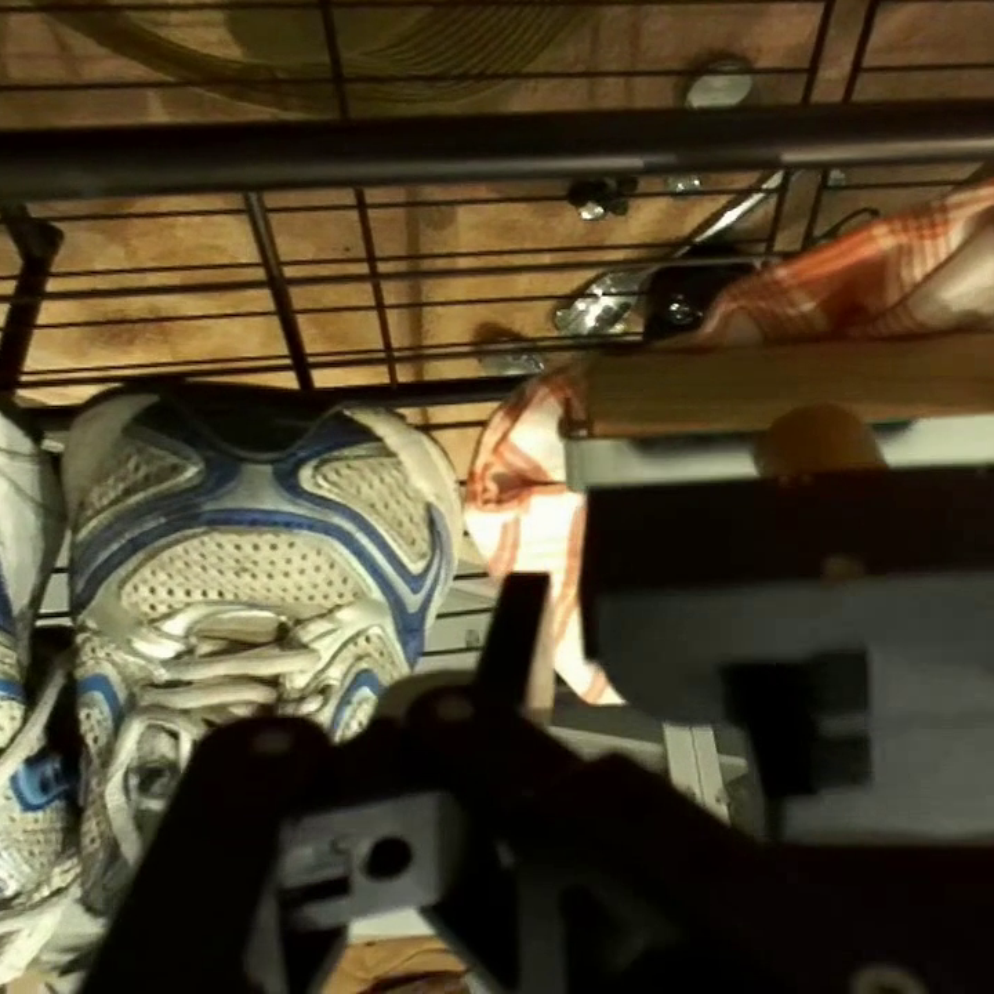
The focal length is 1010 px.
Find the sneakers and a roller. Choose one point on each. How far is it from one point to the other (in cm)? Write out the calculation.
Sneakers: at (251, 566), depth ≈ 24.1 cm
Roller: at (689, 383), depth ≈ 25.4 cm
Offset across the image ≈ 11.4 cm
Depth offset = 25.4 − 24.1 = 1.3 cm
Distance = √(offset across the image² + depth offset²) = √(11.4² + 1.3²) = 11.5 cm
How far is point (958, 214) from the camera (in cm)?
24.5
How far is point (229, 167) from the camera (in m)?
0.207
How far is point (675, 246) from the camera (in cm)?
63.1
